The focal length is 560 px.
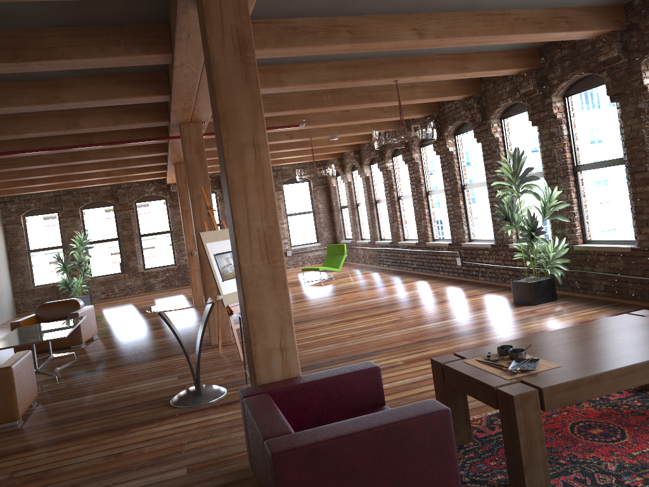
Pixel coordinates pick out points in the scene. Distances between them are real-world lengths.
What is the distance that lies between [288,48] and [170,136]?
3.86 meters

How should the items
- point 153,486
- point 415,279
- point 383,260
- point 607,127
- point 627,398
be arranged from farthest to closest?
point 383,260 → point 415,279 → point 607,127 → point 627,398 → point 153,486

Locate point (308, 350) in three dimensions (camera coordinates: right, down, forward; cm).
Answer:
(-18, 158, 666)

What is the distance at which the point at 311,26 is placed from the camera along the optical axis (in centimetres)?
519

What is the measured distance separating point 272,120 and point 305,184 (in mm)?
8377

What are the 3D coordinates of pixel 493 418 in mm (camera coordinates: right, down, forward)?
(1159, 1381, 3853)

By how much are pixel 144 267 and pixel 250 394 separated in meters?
14.0

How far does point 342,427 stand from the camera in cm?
257

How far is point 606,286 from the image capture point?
7045 millimetres

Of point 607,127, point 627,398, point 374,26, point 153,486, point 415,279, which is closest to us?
point 153,486

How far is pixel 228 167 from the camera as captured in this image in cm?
348

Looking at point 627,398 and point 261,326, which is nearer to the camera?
point 261,326

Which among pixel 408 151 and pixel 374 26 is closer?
pixel 374 26

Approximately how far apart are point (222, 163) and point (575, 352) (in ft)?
8.00

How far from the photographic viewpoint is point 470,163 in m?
10.0

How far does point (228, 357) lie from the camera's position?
686cm

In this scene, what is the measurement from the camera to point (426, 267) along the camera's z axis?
1187cm

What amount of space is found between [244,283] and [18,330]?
590cm

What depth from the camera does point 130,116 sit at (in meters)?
7.52

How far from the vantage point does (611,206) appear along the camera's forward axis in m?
7.01

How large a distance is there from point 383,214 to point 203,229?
7.22 meters

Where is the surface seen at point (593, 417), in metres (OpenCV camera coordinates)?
(1.75, 1.30, 3.65)

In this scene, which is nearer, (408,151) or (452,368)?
(452,368)
